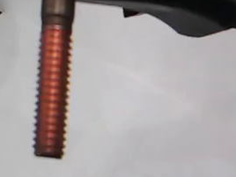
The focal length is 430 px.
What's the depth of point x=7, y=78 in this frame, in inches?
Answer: 23.2 in.
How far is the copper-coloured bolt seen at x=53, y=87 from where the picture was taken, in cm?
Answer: 8.6 cm.
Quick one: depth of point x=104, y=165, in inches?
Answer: 19.6 in.
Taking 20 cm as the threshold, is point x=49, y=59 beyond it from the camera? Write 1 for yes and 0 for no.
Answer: 0
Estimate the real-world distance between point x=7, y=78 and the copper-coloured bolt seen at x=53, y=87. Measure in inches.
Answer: 20.6 in.
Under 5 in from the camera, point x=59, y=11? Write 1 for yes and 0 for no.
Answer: 1
